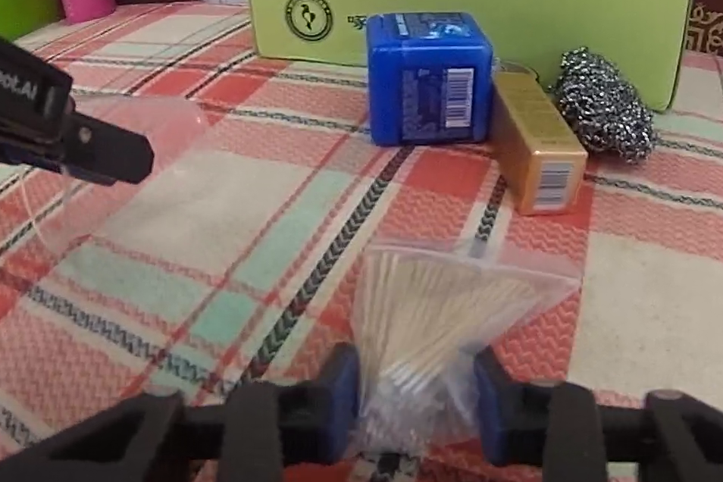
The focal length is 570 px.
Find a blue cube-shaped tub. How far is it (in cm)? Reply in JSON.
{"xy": [428, 76], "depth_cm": 25.7}
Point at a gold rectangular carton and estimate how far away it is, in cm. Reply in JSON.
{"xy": [542, 160], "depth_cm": 22.1}
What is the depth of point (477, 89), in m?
0.26
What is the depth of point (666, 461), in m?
0.07
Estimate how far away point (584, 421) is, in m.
0.08
